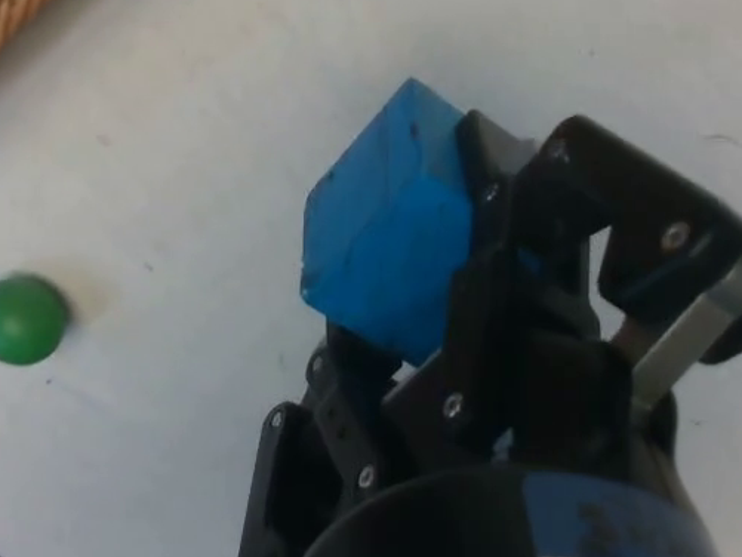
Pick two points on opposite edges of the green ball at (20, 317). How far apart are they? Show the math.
Physical size: about 4.3 cm
Edges: (0, 358), (39, 279)
Size in the image = sqrt((39 - 0)^2 + (358 - 279)^2) = 88 px
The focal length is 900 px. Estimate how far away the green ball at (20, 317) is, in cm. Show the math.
Depth = focal length * physical size / size in the image = 900 * 4.3 / 88 = 44.0 cm
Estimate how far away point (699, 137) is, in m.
0.354
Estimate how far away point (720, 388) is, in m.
0.439
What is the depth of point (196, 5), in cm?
34.8
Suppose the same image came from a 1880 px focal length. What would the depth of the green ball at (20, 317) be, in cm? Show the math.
Depth = focal length * physical size / size in the image = 1880 * 4.3 / 88 = 91.9 cm
